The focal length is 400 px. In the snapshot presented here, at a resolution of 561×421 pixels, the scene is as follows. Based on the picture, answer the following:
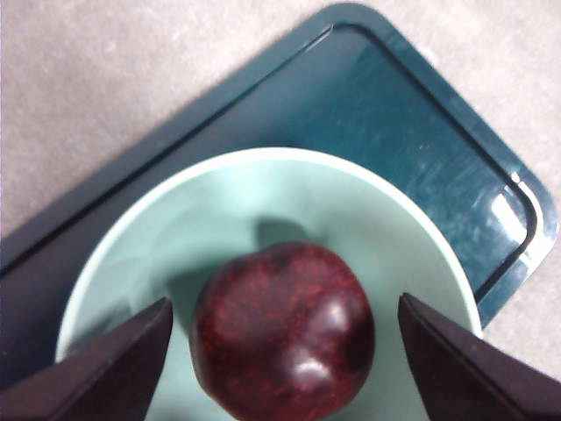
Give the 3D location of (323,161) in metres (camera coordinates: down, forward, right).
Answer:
(-0.016, 0.128, 0.012)

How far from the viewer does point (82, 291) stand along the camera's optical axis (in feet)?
0.35

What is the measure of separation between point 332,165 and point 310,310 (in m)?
0.05

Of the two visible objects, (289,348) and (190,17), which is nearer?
(289,348)

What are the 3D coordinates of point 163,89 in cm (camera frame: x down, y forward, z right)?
(-5.8, 18.8, -5.8)

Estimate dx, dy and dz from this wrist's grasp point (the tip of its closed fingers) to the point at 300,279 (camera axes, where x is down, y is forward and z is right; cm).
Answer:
(-0.8, 0.1, 0.3)

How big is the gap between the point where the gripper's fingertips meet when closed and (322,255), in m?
0.02

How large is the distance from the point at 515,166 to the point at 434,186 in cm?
4.3

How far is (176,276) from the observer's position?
162mm

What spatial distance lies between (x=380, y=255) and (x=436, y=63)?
123 millimetres

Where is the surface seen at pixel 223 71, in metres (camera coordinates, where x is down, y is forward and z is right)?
(-0.068, 0.195, -0.031)

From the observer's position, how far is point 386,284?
15.5cm

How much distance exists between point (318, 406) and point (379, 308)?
5.8 centimetres

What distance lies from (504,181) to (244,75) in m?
0.14

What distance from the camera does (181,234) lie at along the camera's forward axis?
5.76 inches

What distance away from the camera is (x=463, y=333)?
0.310 feet

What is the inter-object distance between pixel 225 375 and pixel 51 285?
0.09 m

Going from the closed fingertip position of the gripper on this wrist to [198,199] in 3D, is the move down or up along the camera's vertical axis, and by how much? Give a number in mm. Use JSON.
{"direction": "up", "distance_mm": 34}

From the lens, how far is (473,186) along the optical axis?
19.8 centimetres

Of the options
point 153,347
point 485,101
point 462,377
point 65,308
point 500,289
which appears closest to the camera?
point 462,377

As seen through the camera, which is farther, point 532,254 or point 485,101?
point 485,101

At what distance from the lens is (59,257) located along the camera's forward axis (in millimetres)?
162

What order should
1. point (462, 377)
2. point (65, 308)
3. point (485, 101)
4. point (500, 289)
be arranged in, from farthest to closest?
point (485, 101) > point (500, 289) > point (65, 308) > point (462, 377)

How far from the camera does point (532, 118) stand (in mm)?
216

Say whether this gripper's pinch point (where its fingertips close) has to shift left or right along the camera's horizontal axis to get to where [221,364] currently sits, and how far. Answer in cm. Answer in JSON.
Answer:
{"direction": "left", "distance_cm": 2.0}

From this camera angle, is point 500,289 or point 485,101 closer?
point 500,289

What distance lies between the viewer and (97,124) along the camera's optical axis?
18.0 cm
